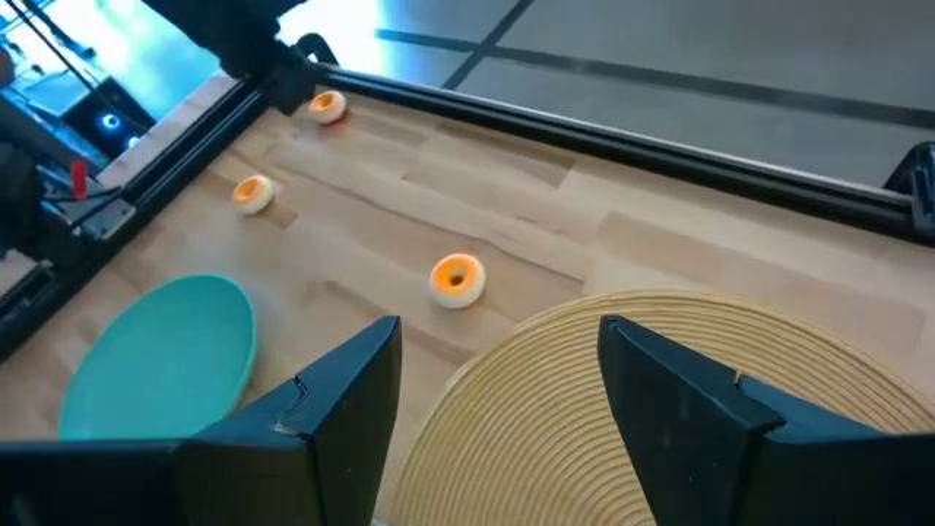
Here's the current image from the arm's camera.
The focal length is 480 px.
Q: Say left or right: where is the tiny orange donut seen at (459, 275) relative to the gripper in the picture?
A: left
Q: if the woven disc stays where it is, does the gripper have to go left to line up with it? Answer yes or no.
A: no
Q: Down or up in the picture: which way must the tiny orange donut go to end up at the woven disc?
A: down
